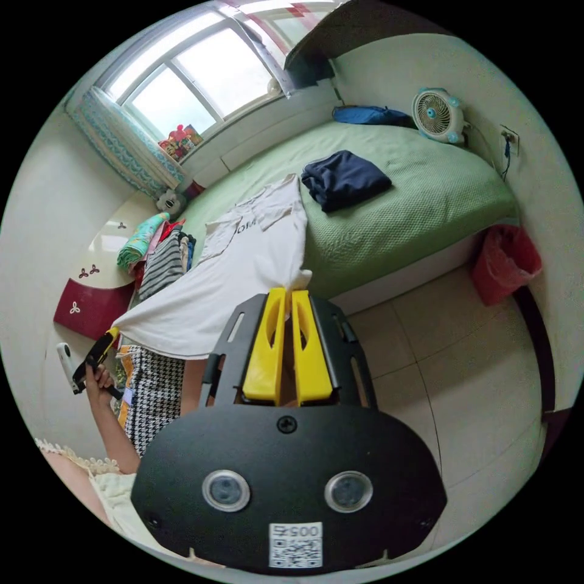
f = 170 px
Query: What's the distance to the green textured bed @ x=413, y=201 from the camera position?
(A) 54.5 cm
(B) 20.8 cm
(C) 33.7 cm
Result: (C)
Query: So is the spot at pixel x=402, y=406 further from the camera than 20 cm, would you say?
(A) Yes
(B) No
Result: (A)
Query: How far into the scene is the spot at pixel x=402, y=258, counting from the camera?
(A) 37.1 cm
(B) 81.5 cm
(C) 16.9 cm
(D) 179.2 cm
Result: (A)
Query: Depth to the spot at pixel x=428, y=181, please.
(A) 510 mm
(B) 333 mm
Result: (B)
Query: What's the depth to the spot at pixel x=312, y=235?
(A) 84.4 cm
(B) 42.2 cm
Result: (B)
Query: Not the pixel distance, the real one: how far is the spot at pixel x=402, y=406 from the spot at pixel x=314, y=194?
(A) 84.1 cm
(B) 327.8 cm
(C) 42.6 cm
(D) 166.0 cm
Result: (A)
